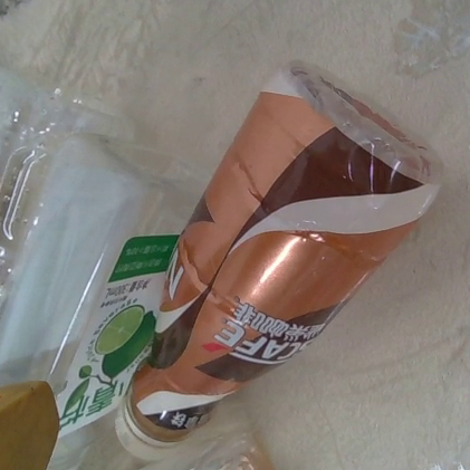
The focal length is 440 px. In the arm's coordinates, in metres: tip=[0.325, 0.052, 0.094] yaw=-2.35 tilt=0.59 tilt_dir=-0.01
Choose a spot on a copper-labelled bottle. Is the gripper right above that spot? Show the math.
Copper-labelled bottle: at (287, 270)
Spot straight below the gripper: (368, 323)
Error right in the picture ≈ -0.008 m
Error up in the picture ≈ 0.026 m
Picture right, in the arm's axes = (cos(yaw), sin(yaw)) = (cos(-2.35), sin(-2.35)) = (-0.703, -0.711)
Picture up, in the arm's axes = (-sin(yaw), cos(yaw)) = (0.711, -0.703)
Move = error right * picture right + error up * picture up = -0.008 * (-0.703, -0.711) + 0.026 * (0.711, -0.703) = (0.024, -0.013) m
Goal = tip + move = (0.325, 0.052) + (0.024, -0.013) = (0.349, 0.039) m
Length of the move = sqrt(0.024^2 + (-0.013)^2) = 0.027 m
Lined up (within 0.02 m)? 0.027 >= 0.02, so no
